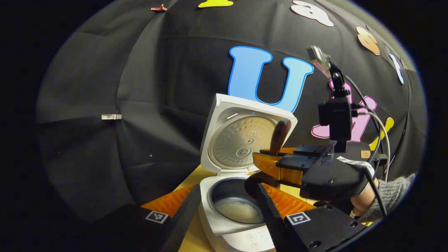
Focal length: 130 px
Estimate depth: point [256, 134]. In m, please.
0.328 meters
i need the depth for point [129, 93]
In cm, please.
48.4 centimeters
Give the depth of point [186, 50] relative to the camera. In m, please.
0.460 meters
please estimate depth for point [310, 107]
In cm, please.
44.7 centimeters
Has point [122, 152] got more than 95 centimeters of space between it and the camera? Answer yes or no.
no
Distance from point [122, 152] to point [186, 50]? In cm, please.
62.6 centimeters
